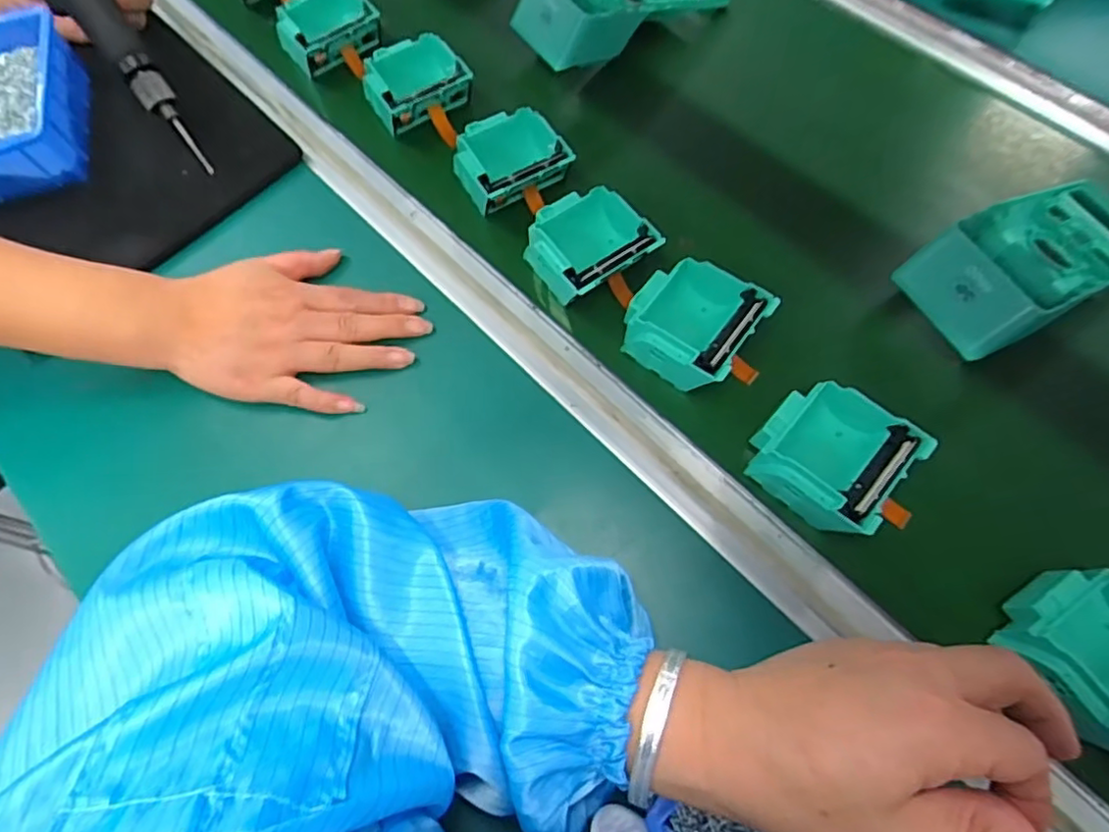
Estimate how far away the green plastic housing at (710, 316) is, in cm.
40.9
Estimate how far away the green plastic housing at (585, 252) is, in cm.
44.0
